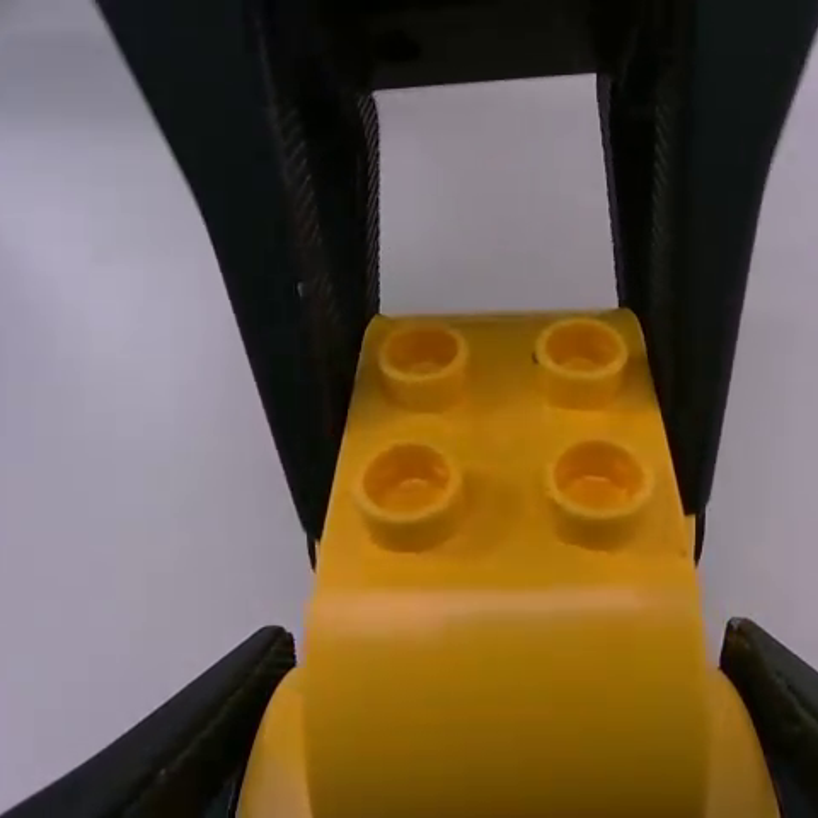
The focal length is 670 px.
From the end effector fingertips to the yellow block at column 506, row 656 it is 4.4 cm.
